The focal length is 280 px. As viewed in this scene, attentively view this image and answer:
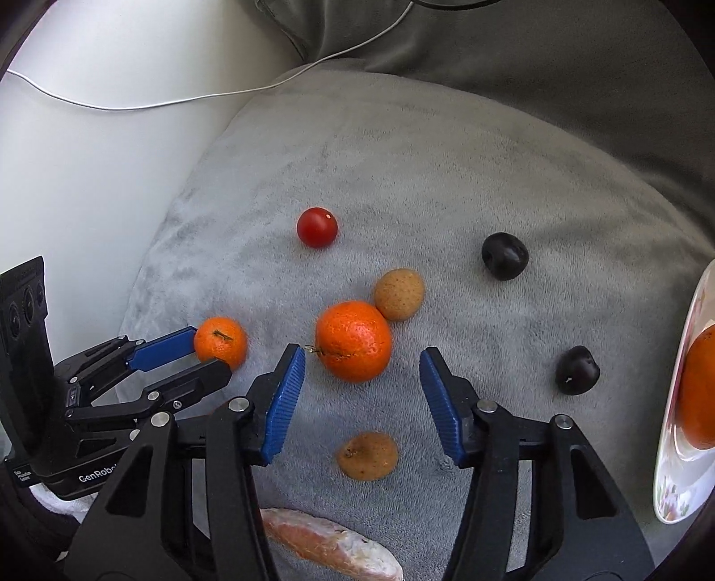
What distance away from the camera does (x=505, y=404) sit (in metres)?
0.115

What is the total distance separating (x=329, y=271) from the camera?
0.168 meters

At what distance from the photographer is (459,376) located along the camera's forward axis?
128mm

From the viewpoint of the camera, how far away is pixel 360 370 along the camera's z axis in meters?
0.120

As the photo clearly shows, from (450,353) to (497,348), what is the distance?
0.025 metres

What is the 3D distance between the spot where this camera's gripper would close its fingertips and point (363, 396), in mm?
29

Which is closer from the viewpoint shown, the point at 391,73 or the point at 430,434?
the point at 430,434

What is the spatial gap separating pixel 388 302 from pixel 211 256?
0.524 ft

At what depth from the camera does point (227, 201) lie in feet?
0.720

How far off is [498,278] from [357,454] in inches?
4.38

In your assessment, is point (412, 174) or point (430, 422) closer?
point (430, 422)

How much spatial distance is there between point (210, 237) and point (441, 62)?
0.264 m

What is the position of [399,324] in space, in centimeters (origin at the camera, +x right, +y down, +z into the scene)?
(2.2, 2.3, 14.7)

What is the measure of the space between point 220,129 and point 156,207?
0.391 feet

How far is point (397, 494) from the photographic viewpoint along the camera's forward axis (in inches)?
4.65

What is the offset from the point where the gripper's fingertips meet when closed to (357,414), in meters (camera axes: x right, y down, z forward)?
(-0.002, 0.036, 0.011)

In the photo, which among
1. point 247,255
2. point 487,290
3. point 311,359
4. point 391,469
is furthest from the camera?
point 247,255

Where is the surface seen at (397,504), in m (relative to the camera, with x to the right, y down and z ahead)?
(0.022, 0.124, 0.115)

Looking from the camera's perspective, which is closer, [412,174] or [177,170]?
[412,174]

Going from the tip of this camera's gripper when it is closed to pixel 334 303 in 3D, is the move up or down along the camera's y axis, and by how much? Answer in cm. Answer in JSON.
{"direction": "up", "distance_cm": 2.4}

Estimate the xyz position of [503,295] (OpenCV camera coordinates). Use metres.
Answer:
(0.076, 0.007, 0.130)

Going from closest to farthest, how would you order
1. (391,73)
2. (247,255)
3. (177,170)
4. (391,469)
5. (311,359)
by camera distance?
(391,469) → (311,359) → (247,255) → (391,73) → (177,170)

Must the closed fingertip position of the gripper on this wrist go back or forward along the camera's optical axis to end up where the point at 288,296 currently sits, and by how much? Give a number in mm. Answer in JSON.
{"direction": "forward", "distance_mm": 44}

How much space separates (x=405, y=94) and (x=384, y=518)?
29.7cm

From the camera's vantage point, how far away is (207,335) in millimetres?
154

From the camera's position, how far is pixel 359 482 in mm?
126

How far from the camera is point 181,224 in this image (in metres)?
0.235
